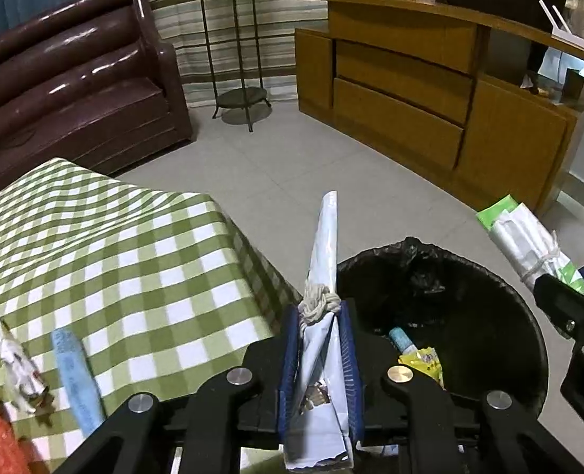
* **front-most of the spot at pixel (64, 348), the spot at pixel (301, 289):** spot at pixel (64, 348)
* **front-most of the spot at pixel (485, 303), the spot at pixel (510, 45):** spot at pixel (485, 303)
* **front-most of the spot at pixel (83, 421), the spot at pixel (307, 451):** spot at pixel (307, 451)
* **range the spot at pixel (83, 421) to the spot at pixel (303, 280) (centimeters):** 81.4
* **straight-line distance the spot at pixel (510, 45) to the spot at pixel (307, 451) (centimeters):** 119.3
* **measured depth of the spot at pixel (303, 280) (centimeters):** 91.5
